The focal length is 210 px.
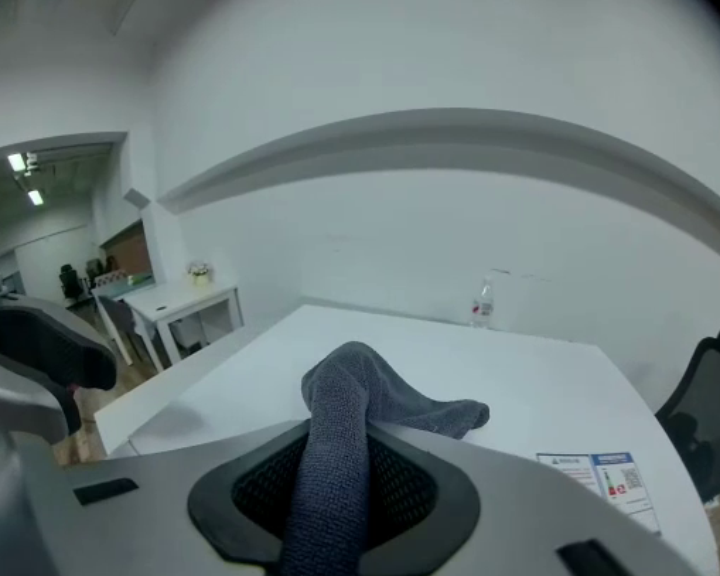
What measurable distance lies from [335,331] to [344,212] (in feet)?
2.458

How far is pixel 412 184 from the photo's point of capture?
0.761m

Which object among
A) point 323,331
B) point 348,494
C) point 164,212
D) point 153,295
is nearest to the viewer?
point 348,494

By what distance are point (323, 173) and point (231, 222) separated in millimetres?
710

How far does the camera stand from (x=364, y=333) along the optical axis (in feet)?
0.793

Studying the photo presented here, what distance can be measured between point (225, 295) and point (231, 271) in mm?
174

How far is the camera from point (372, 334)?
0.788ft

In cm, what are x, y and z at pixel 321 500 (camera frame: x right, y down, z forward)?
(-1.2, 7.7, 5.5)

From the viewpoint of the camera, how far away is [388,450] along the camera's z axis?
70mm

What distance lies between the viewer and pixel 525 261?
66.6 centimetres

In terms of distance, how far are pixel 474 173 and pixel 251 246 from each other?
3.790ft

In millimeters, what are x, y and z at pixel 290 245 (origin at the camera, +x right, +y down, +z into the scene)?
(-349, -222, 1051)

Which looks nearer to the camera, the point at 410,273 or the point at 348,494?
the point at 348,494

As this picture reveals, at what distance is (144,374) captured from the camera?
1361 mm

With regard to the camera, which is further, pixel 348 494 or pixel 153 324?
pixel 153 324

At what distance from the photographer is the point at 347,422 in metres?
0.079

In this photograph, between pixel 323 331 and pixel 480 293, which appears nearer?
pixel 323 331

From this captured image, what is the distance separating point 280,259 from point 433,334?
102.5 cm

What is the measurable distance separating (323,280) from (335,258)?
137 millimetres

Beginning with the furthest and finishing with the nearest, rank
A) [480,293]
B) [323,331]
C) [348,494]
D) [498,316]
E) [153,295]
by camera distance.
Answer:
[153,295], [498,316], [480,293], [323,331], [348,494]

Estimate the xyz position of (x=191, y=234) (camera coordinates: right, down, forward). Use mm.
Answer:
(-1320, -469, 1402)

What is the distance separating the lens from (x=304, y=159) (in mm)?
890

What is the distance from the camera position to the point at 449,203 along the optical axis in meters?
0.728
